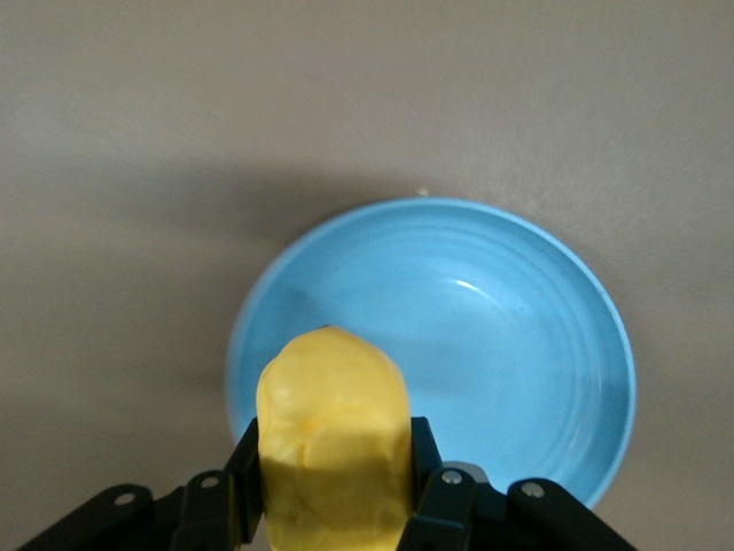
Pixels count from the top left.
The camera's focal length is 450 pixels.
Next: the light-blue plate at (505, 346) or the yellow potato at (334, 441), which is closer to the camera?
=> The yellow potato is closer to the camera.
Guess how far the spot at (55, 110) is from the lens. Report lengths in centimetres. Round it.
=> Roughly 24 centimetres from the viewpoint.
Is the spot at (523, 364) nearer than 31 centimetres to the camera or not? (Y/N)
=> Y
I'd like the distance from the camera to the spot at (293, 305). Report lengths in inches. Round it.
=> Roughly 9 inches.
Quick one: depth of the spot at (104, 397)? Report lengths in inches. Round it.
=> It's roughly 10 inches from the lens.
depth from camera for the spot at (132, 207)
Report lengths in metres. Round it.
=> Roughly 0.24 metres from the viewpoint.
